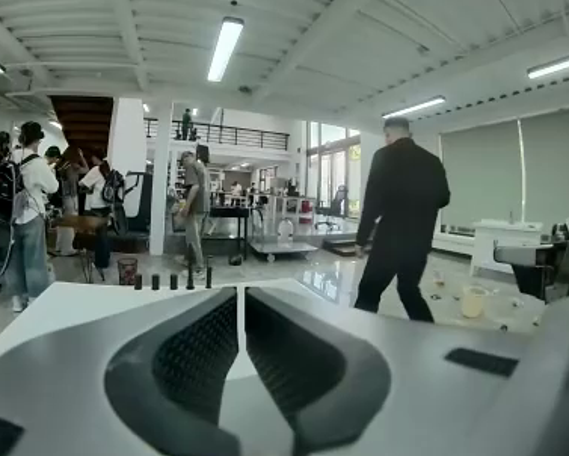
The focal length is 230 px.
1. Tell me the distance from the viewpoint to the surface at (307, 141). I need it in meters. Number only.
5.81
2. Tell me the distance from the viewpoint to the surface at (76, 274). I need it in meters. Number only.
2.14
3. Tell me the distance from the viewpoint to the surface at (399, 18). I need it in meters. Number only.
1.58
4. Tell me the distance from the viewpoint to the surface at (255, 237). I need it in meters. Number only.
4.16
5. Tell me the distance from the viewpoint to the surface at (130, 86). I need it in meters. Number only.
2.66
